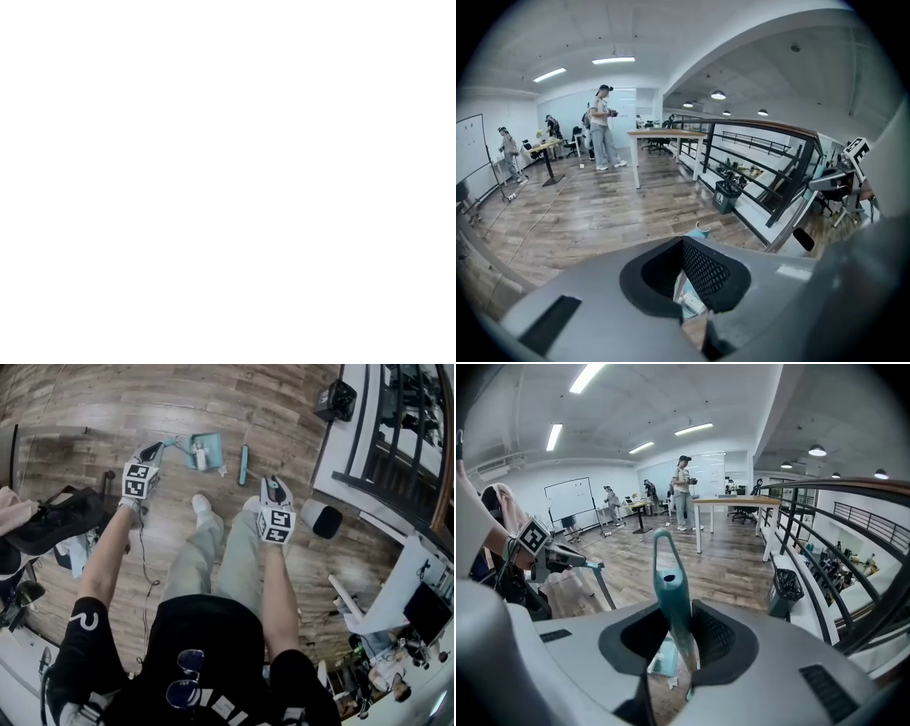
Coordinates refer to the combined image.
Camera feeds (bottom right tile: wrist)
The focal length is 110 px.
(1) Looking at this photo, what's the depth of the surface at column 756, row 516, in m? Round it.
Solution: 3.14
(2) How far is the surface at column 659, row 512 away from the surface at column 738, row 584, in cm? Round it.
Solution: 489
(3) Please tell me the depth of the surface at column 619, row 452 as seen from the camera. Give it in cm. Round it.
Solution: 386
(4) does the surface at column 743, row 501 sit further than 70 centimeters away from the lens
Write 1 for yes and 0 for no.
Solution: 1
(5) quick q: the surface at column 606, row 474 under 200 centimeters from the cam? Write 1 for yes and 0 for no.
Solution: 0
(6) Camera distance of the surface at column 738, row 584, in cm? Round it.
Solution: 105
